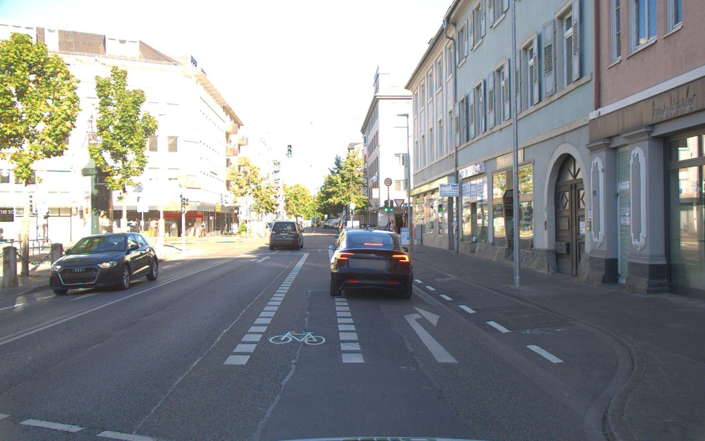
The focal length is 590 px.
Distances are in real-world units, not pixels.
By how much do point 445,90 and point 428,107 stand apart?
5025 mm

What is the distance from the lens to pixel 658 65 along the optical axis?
38.7 ft

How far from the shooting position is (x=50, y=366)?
664 centimetres

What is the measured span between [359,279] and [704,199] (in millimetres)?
6843

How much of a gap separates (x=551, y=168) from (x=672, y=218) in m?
5.66

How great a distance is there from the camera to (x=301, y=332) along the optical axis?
8.87m

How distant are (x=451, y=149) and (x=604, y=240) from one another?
18063 millimetres

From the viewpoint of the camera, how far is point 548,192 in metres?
17.8

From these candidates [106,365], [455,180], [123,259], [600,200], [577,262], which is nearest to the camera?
[106,365]

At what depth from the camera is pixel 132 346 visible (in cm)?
772

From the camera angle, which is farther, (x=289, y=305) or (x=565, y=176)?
(x=565, y=176)

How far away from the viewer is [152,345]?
767 cm

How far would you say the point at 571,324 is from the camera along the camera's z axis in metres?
9.02

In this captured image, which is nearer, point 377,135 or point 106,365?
point 106,365

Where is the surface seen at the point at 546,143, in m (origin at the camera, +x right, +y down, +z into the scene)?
(5.64, -2.10, 17.72)

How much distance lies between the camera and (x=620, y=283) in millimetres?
13405

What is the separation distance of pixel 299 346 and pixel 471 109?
20275 mm

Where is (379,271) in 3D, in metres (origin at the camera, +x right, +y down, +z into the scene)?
(0.44, 1.05, 12.15)

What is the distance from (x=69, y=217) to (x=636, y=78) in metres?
54.8

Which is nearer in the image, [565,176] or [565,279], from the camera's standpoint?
[565,279]

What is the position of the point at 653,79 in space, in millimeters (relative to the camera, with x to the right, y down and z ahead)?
(5956, -2631, 11963)

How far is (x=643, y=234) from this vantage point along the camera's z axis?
40.2 ft

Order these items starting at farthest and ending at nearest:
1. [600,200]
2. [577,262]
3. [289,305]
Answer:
[577,262] → [600,200] → [289,305]
